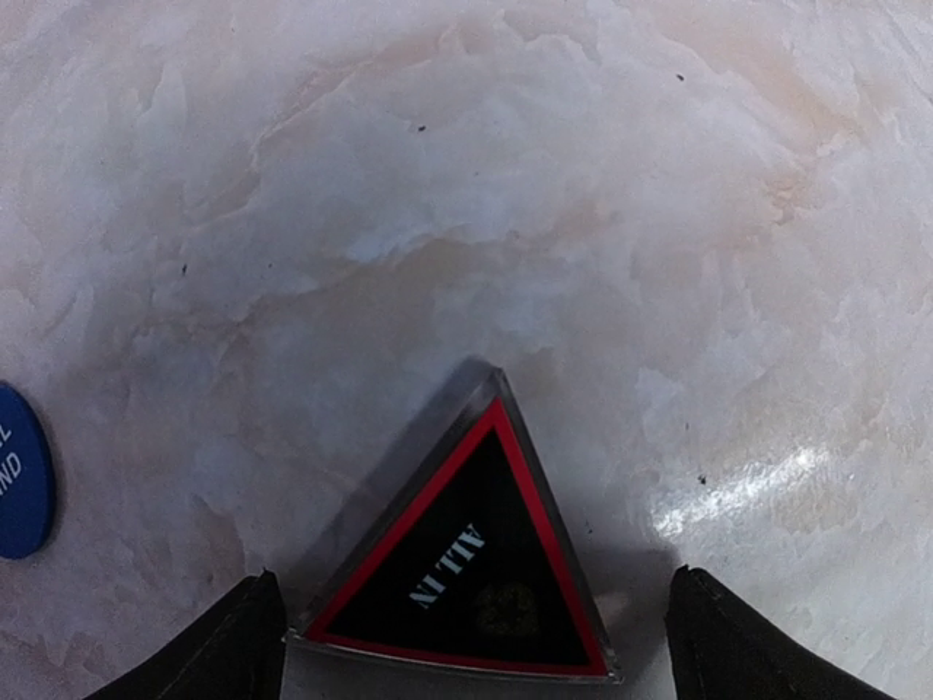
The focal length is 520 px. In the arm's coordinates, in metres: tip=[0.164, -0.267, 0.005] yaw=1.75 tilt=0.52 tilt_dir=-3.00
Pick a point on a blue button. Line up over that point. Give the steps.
Blue button: pixel (26, 477)
Going straight down, the gripper lands at: (474, 605)
Gap right in the picture ≈ -0.113 m
Gap up in the picture ≈ 0.020 m
Picture right, in the arm's axes = (cos(yaw), sin(yaw)) = (cos(1.75), sin(1.75)) = (-0.178, 0.984)
Picture up, in the arm's axes = (-sin(yaw), cos(yaw)) = (-0.984, -0.178)
Move = gap right · picture right + gap up · picture up = -0.113 · (-0.178, 0.984) + 0.020 · (-0.984, -0.178) = (0.000, -0.115) m
Target = tip + move = (0.164, -0.267) + (0.000, -0.115) = (0.164, -0.382) m
Length of the move = √(0.000² + (-0.115)²) = 0.115 m
Lined up to begin with (within 0.02 m)? 0.115 ≥ 0.02, so no
